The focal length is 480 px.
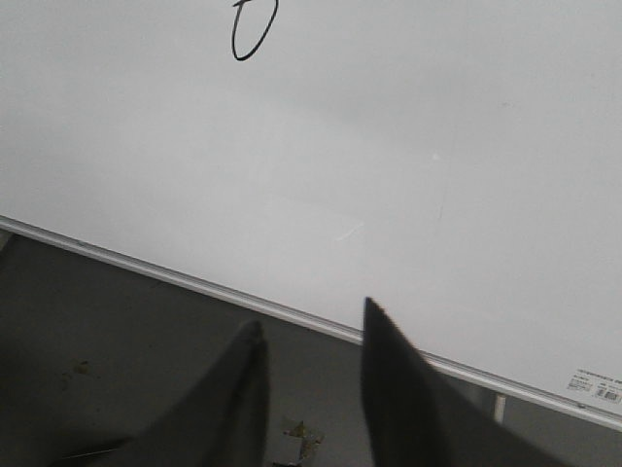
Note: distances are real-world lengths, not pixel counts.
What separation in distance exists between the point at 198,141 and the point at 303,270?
6.10 inches

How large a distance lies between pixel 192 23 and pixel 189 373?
95.5cm

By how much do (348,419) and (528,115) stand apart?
0.930 m

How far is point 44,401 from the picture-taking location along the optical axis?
1.129 metres

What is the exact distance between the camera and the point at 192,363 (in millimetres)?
1165

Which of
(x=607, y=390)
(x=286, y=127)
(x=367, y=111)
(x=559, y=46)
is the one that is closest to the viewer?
(x=559, y=46)

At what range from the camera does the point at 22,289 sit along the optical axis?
1.254 metres

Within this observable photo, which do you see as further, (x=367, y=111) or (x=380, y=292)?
(x=380, y=292)

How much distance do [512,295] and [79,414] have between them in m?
1.066

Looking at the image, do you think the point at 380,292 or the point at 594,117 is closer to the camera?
the point at 594,117

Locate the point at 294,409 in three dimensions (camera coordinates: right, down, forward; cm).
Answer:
(-3.0, 43.2, 111.4)

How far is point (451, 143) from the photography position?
365 mm

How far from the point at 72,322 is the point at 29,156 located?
85.2cm

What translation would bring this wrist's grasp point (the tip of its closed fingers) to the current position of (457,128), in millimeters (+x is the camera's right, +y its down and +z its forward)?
(108, -102, 242)

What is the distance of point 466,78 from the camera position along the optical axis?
0.340m

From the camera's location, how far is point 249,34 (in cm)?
36.9

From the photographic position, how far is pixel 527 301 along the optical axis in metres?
0.411

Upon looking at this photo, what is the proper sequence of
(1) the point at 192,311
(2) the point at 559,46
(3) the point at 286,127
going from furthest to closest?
(1) the point at 192,311
(3) the point at 286,127
(2) the point at 559,46

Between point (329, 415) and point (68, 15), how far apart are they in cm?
96.9

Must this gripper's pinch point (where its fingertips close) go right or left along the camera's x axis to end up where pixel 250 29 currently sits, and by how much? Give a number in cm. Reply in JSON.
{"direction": "left", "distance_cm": 4.7}

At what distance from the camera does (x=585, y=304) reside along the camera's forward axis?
39.6 centimetres

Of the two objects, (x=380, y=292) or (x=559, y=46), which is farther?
(x=380, y=292)

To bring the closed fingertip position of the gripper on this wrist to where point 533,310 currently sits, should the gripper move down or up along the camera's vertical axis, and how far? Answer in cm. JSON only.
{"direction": "down", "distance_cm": 4.4}

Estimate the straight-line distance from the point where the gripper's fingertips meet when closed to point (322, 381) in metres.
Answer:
1.081

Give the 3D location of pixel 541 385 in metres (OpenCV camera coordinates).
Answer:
(0.217, 0.151, 0.448)

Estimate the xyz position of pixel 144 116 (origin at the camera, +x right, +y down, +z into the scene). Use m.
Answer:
(-0.146, -0.094, 0.429)

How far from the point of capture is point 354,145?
1.271 feet
